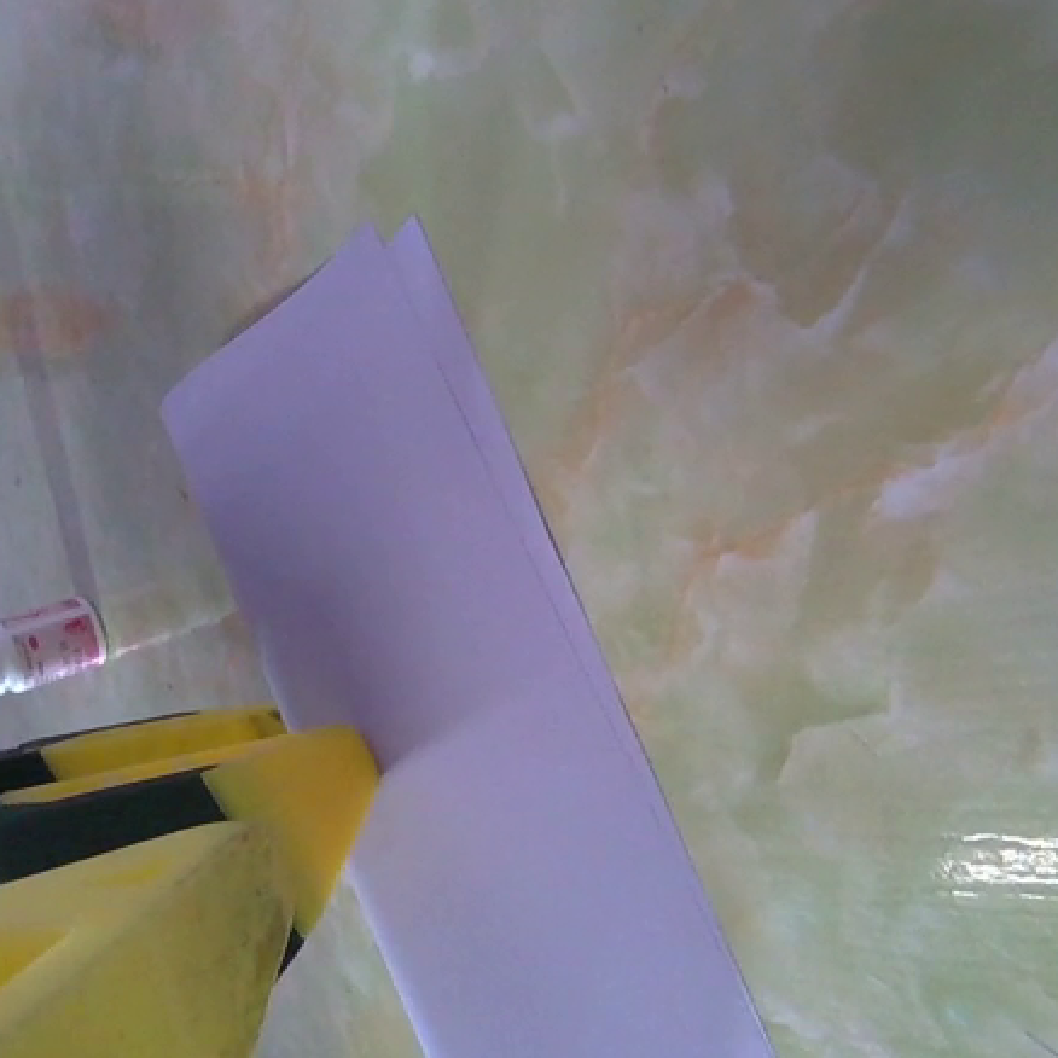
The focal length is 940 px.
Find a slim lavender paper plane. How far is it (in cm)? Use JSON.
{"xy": [537, 907], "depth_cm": 20.2}
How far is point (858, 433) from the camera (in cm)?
12.1
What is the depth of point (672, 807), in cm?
16.4
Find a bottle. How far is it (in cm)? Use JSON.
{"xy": [27, 650], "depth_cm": 35.0}
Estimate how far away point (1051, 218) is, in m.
0.099
